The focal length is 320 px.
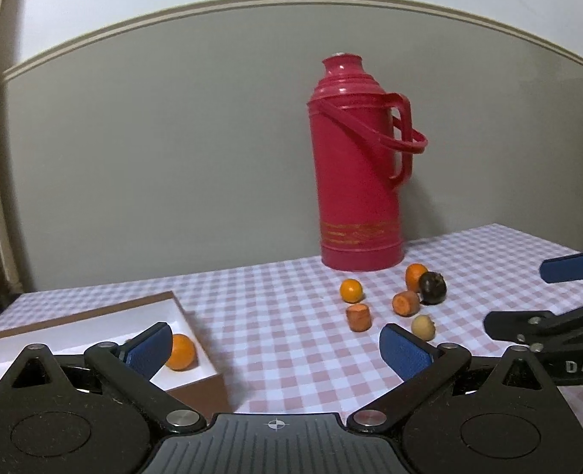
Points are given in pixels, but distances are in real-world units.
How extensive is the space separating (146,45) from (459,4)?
31.16 inches

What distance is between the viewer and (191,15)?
0.53 m

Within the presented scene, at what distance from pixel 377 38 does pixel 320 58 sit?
147 millimetres

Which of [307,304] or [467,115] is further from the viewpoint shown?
[467,115]

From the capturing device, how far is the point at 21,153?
524mm

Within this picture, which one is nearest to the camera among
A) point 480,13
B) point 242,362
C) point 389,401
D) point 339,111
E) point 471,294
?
point 389,401

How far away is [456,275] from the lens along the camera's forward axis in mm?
450

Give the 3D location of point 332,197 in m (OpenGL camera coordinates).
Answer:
(0.068, 0.065, -0.521)

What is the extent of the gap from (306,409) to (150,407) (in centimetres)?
20.4

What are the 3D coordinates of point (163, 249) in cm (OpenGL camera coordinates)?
(-26.4, -2.5, -62.2)

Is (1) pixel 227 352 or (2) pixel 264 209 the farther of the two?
(2) pixel 264 209

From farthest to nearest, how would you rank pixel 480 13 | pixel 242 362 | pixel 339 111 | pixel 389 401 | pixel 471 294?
1. pixel 480 13
2. pixel 339 111
3. pixel 471 294
4. pixel 242 362
5. pixel 389 401

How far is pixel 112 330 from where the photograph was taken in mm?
354

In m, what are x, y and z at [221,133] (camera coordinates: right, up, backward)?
(-0.135, 0.203, -0.591)

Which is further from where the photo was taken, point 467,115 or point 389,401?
point 467,115

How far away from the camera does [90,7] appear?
49.1 centimetres

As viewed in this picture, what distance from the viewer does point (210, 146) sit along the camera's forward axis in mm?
593

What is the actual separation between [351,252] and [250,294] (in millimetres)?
178

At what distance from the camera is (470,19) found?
23.14 inches

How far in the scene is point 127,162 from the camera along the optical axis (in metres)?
0.57

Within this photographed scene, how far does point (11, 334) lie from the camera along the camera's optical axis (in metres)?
0.28

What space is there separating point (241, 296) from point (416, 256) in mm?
324

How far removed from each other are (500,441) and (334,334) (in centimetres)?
30.8
